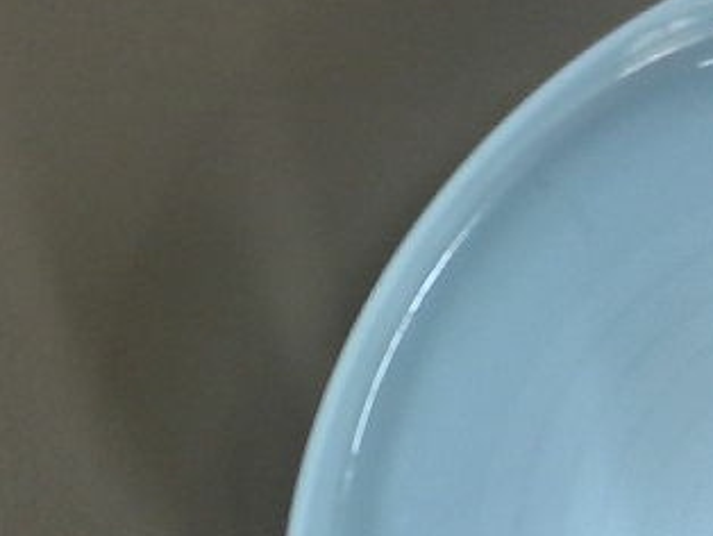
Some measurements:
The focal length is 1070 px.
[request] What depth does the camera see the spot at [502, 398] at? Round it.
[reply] About 16cm
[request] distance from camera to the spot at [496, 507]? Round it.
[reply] About 16cm
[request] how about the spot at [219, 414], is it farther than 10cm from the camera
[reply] Yep
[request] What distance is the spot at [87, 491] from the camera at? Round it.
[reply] About 15cm
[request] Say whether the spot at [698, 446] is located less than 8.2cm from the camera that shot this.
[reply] Nope
